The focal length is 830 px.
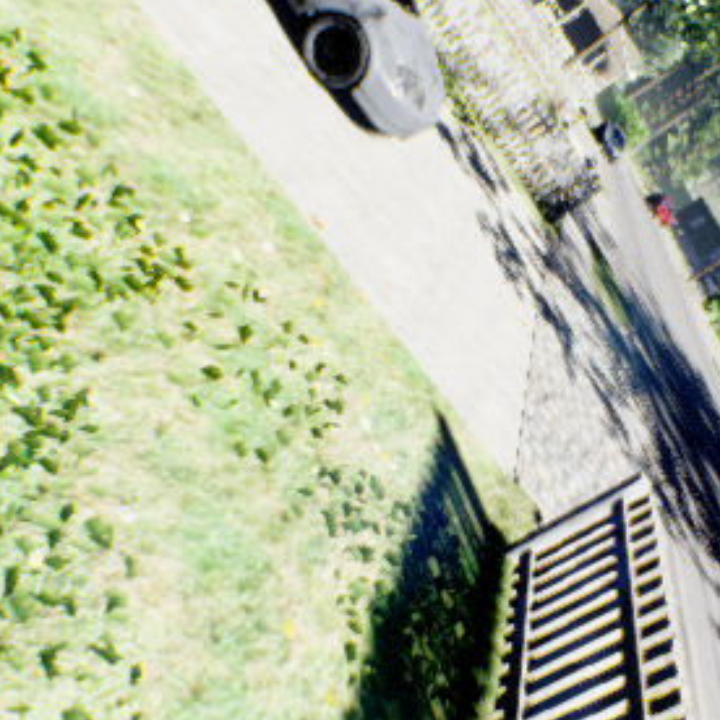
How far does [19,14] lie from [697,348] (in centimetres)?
3175

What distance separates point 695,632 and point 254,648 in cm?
757

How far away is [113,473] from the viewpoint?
3774 mm

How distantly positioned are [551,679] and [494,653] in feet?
2.02

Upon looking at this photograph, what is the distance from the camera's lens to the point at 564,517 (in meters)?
6.06

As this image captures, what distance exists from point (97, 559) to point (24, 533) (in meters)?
0.30

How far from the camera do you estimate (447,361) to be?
781 centimetres

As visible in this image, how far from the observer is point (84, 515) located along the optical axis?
3528mm

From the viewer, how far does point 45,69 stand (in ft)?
16.7

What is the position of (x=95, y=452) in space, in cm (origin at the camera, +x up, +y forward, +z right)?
(-41, 377, -107)

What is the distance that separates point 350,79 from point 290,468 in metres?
5.54

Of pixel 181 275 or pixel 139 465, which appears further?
pixel 181 275

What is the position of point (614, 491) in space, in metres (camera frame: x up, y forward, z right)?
(-0.98, 5.86, 1.88)

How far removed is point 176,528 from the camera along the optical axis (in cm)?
386

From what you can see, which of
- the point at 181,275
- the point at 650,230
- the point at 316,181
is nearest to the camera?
the point at 181,275

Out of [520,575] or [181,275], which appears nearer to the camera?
[181,275]

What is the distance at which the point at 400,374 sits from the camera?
22.2 feet

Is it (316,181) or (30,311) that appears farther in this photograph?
(316,181)

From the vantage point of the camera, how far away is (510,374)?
9.20 m

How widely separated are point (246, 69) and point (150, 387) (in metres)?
4.41

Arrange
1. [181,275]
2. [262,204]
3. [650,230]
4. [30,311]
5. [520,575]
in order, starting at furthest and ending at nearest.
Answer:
[650,230], [262,204], [520,575], [181,275], [30,311]

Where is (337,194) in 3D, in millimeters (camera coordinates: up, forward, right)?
(1488, 7914, -137)

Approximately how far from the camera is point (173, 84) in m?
6.42
